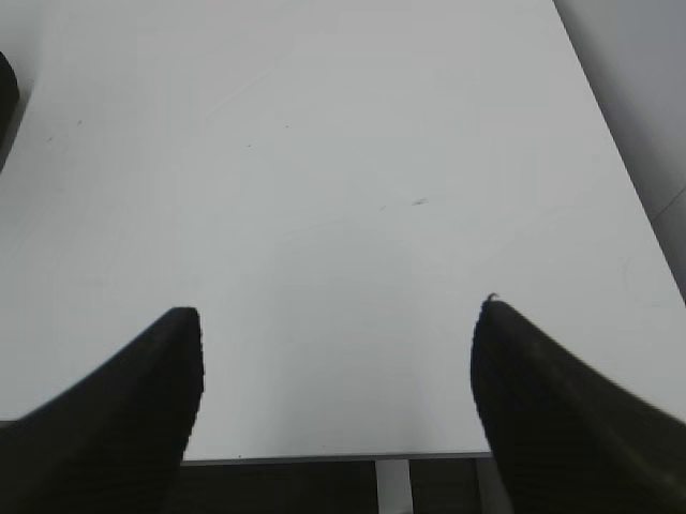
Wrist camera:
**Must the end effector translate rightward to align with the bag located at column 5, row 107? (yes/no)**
no

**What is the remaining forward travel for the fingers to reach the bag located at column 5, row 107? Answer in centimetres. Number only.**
31.7

